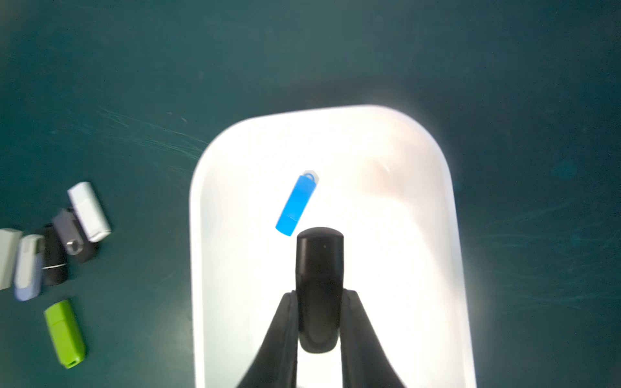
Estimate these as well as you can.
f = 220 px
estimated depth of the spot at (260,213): 208 mm
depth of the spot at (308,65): 222 mm
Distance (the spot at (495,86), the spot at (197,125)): 293 mm
